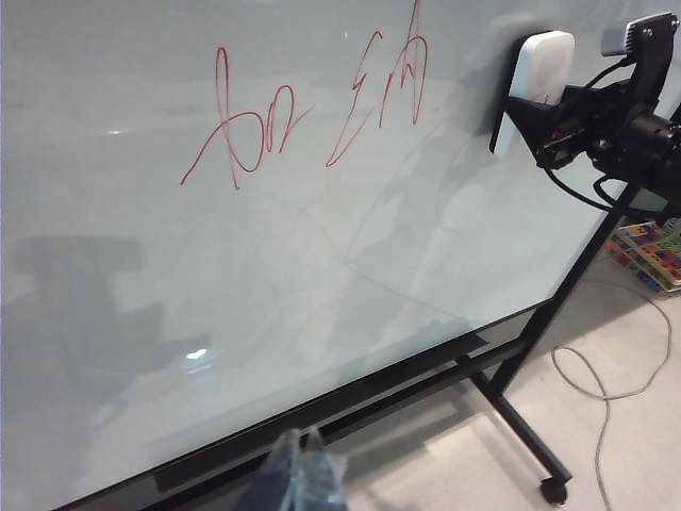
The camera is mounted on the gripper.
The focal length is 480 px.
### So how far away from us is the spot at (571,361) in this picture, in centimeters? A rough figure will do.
168

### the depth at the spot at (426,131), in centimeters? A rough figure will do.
49

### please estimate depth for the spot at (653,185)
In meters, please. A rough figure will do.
0.41

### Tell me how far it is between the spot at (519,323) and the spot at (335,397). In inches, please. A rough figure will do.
23

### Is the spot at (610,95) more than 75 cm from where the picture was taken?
No.

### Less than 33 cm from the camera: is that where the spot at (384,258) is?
No.

